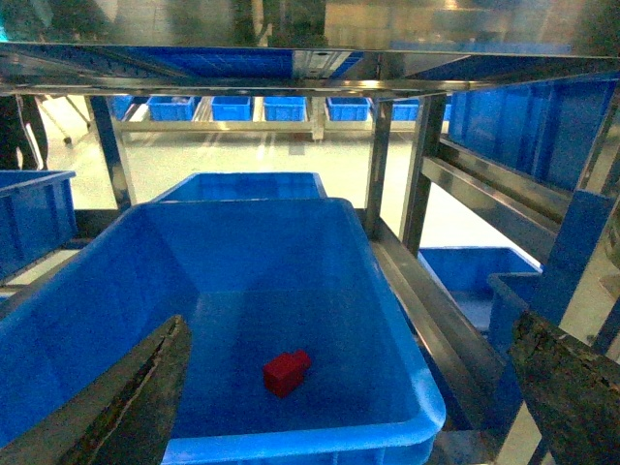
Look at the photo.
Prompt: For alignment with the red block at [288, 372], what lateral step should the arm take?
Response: left by 4 cm

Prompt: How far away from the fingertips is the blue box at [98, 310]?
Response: 43 cm

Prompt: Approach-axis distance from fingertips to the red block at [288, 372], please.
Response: 24 cm

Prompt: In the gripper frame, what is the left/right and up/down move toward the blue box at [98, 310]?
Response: left by 26 cm and down by 22 cm

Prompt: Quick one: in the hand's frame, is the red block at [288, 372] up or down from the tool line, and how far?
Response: down by 29 cm

